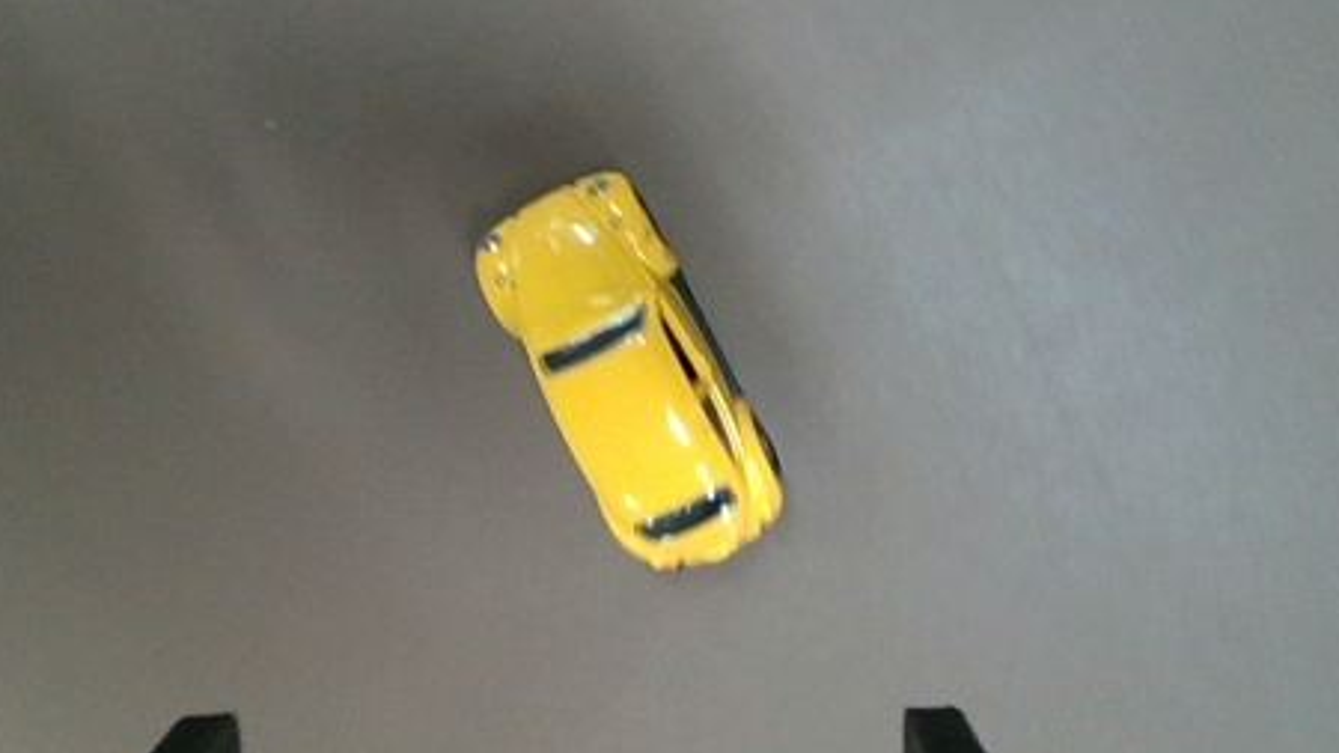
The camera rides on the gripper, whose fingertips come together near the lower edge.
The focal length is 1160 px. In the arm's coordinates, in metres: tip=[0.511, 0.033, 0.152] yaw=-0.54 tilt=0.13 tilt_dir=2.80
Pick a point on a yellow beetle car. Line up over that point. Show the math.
Yellow beetle car: at (581, 281)
Going straight down, the gripper lands at: (661, 493)
Offset right in the image ≈ -0.019 m
Offset up in the image ≈ 0.051 m
Image right, in the arm's axes = (cos(yaw), sin(yaw)) = (cos(-0.54), sin(-0.54)) = (0.858, -0.514)
Image up, in the arm's axes = (-sin(yaw), cos(yaw)) = (0.514, 0.858)
Move = offset right * image right + offset up * image up = -0.019 * (0.858, -0.514) + 0.051 * (0.514, 0.858) = (0.010, 0.054) m
New position = tip + move = (0.511, 0.033) + (0.010, 0.054) = (0.521, 0.087) m
Distance to move = sqrt(0.010^2 + 0.054^2) = 0.055 m
Already lined up (within 0.02 m)? 0.055 >= 0.02, so no
